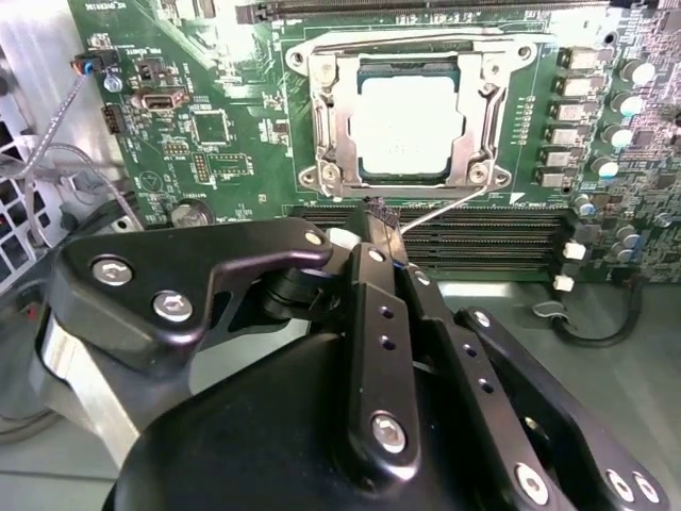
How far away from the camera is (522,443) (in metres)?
0.07

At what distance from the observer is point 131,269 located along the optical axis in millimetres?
76

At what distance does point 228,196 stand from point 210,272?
5.76 inches

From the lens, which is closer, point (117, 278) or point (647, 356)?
point (117, 278)

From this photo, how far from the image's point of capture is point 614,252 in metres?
0.22

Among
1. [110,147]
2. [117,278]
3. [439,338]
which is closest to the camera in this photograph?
[117,278]

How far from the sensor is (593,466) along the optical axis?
0.261 feet

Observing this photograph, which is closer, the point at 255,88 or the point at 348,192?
the point at 255,88

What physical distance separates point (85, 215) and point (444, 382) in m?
0.26

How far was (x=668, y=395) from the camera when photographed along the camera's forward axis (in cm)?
17.8

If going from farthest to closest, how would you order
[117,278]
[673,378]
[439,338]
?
[673,378] > [439,338] > [117,278]

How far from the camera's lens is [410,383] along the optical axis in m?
0.07

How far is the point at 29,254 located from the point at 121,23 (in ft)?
0.46

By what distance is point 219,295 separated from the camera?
3.79 inches

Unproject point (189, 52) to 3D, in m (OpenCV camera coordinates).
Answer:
(-0.065, -0.088, 0.183)

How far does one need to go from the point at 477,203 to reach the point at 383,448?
0.17 meters

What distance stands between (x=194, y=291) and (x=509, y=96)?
0.16 meters

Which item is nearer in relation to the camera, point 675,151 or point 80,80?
point 80,80

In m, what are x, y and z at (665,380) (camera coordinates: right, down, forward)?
(0.144, 0.056, 0.184)

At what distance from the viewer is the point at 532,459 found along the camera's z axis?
0.232 feet

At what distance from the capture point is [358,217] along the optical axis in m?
0.15

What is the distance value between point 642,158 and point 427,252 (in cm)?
10.7

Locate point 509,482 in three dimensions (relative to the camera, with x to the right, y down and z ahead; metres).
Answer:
(0.026, 0.035, 0.063)
